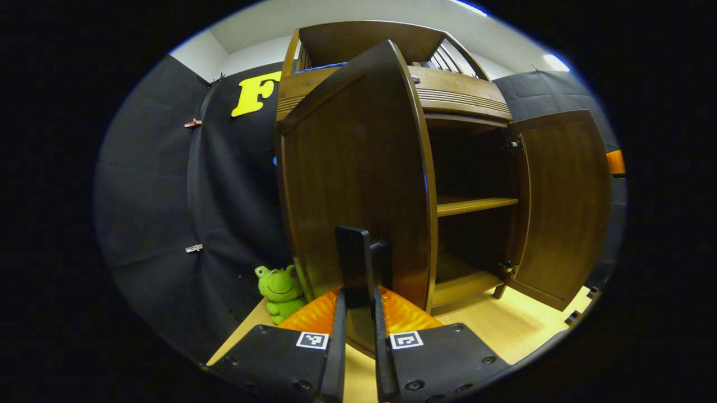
So how far away from us is the green frog plush at pixel 280,291 in this picture? Use a full sentence.
Seen from the camera, the green frog plush at pixel 280,291 lies at a depth of 44.9cm.
From this vantage point, how far off is the spot at 502,213? Use a full sentence.
Relative to the camera, the spot at 502,213 sits at a depth of 39.9cm.
Length of the straight line joining the spot at 392,234 and the green frog plush at pixel 280,291? Use a full sentence.
The segment joining the spot at 392,234 and the green frog plush at pixel 280,291 has a length of 48.7cm.
